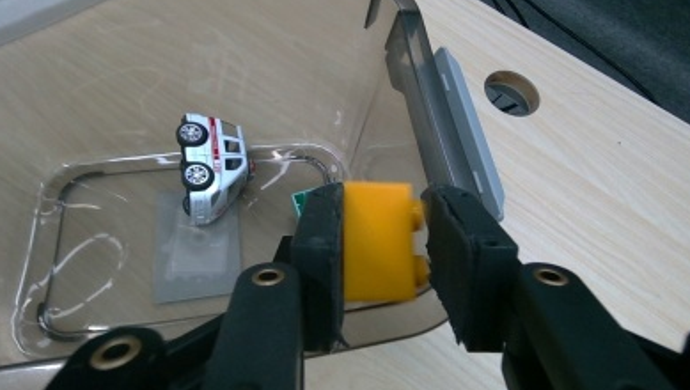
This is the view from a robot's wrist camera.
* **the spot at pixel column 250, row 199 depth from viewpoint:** 259 mm
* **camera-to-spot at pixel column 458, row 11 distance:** 366 mm
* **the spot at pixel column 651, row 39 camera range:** 1369 mm
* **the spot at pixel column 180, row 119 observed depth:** 280 mm
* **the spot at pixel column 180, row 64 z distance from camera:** 296 mm
